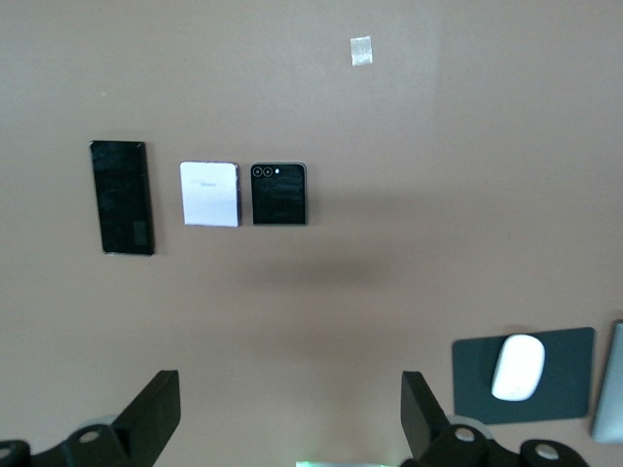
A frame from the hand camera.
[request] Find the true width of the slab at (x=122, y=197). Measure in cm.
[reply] ~7.7 cm
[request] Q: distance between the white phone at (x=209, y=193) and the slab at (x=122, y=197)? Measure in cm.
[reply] ~12.5 cm
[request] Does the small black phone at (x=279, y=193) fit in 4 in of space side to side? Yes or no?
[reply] yes
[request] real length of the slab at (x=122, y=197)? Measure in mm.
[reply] ~158 mm
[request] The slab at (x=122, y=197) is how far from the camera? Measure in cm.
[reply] ~51.2 cm
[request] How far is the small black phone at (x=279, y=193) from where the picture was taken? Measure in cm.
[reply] ~50.7 cm
